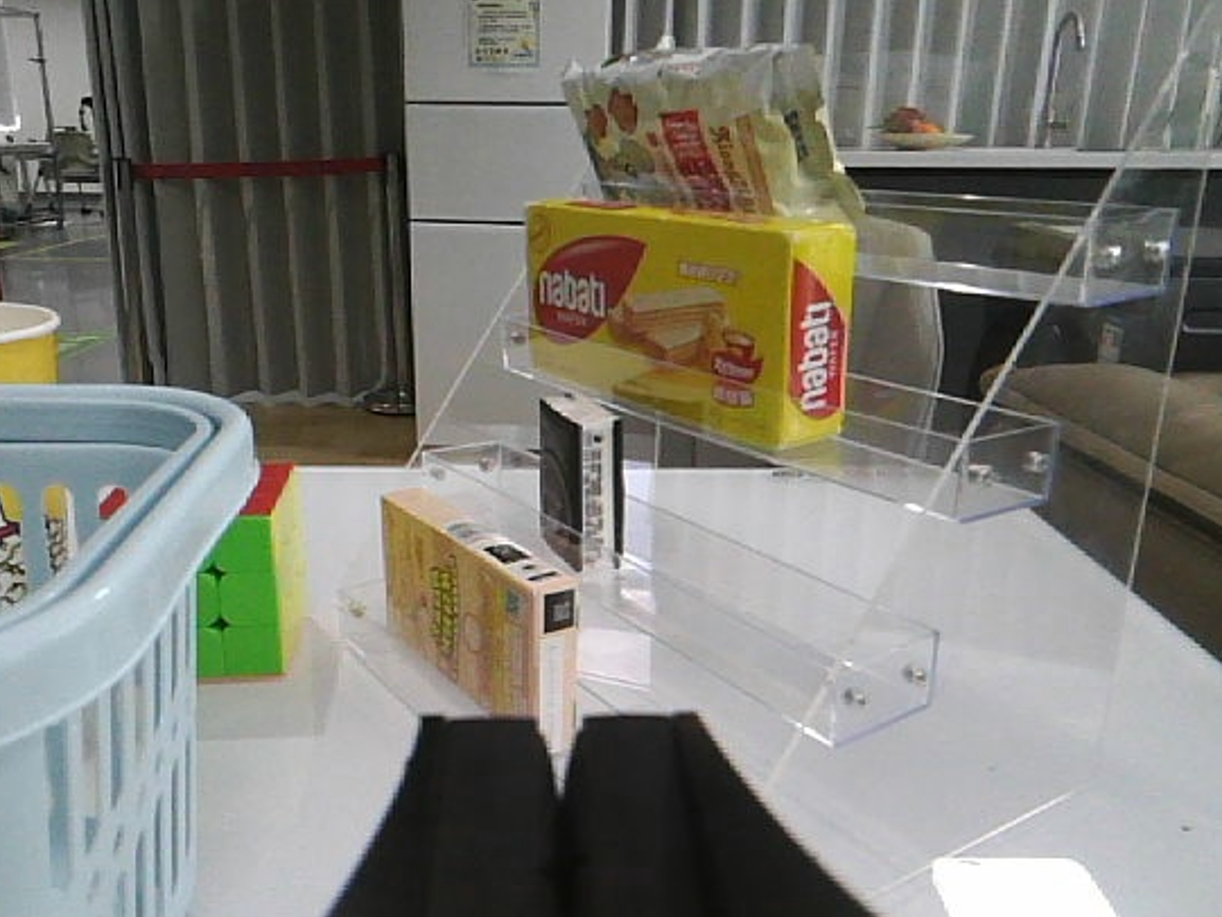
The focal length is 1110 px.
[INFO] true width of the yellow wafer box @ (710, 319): 9 cm
